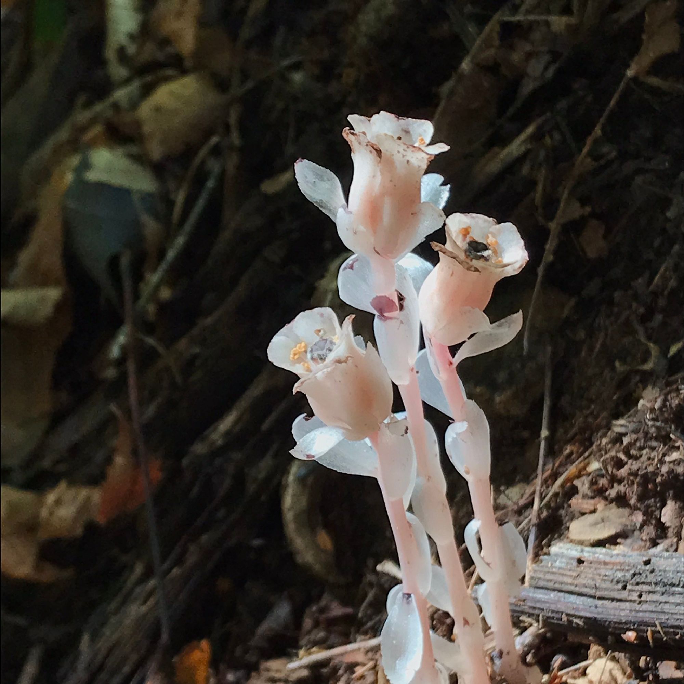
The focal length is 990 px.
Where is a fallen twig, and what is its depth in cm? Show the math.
Position in the image: (142, 447)
Edge pixels: (123, 253), (164, 647)
Size in the image = √((164 - 123)² + (647 - 253)²) = 396 px
Physical size ≈ 7.7 cm
Distance from the camera = focal length · physical size / size in the image = 990 · 7.7 / 396 = 19.2 cm
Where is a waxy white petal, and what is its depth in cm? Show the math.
Position in the image: (399, 332)
Edge pixels: (395, 381), (405, 271)
Size in the image = √((405 - 395)² + (381 - 271)²) = 110 px
Physical size ≈ 1.3 cm
Distance from the camera = focal length · physical size / size in the image = 990 · 1.3 / 110 = 11.7 cm
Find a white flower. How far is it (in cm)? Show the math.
Position in the image: (379, 186)
Edge pixels: (366, 255), (394, 115)
Size in the image = √((394 - 366)² + (255 - 115)²) = 143 px
Physical size ≈ 1.6 cm
Distance from the camera = focal length · physical size / size in the image = 990 · 1.6 / 143 = 11.1 cm
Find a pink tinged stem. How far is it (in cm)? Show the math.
Position in the image: (496, 582)
Edge pixels: (480, 478), (513, 683)
Size in the image = √((513 - 480)² + (683 - 478)²) = 208 px
Physical size ≈ 2.6 cm
Distance from the camera = focal length · physical size / size in the image = 990 · 2.6 / 208 = 12.4 cm
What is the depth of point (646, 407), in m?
0.15
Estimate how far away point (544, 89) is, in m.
0.17
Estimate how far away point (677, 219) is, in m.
0.15
